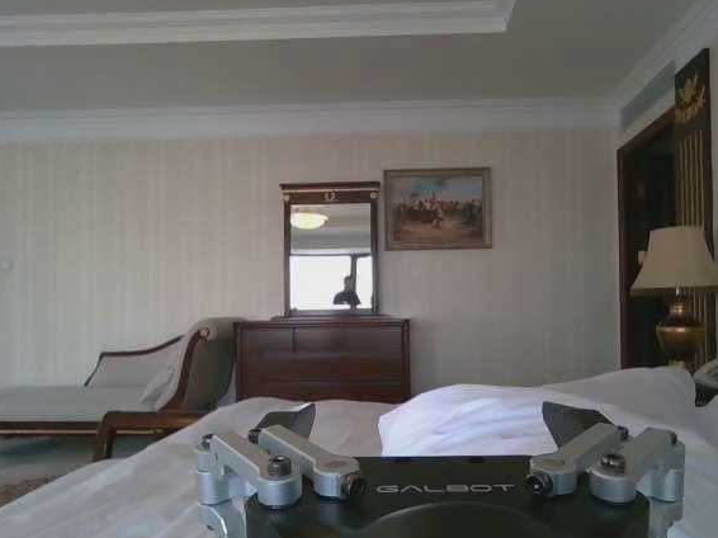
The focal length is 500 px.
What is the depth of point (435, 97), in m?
3.466
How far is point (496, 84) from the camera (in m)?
3.288
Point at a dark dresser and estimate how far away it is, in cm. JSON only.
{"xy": [292, 358], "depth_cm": 314.5}
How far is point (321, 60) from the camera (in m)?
2.949
